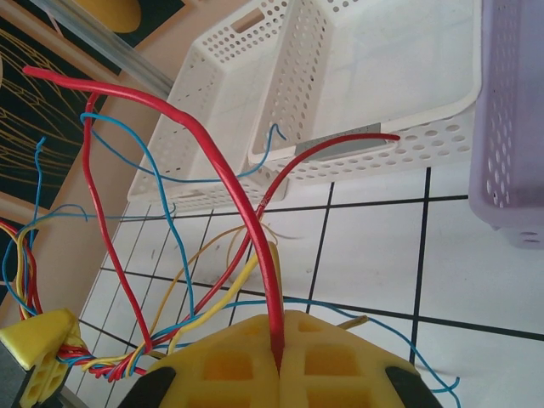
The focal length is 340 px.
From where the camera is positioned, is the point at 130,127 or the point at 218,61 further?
the point at 130,127

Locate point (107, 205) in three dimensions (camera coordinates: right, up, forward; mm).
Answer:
(-365, 5, 743)

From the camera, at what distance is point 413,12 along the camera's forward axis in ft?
1.278

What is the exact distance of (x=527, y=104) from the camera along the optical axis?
0.864 feet

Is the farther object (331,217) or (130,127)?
(130,127)

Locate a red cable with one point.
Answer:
(274, 314)

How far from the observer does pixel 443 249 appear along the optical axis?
10.35 inches

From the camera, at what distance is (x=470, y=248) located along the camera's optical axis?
250 millimetres

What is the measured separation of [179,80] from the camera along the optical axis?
587 mm

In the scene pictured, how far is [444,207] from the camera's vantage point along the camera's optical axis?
0.904ft

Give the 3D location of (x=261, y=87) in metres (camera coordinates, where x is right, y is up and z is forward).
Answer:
(-0.017, 0.194, 0.544)

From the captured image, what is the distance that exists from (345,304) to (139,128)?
2.331 feet

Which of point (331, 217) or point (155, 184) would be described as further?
point (155, 184)

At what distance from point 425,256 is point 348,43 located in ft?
1.017

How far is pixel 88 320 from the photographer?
599 mm

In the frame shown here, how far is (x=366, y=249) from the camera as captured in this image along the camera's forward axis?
30.6 cm

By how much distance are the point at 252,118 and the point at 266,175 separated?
17.7 cm

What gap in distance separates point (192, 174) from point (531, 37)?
46.7 centimetres
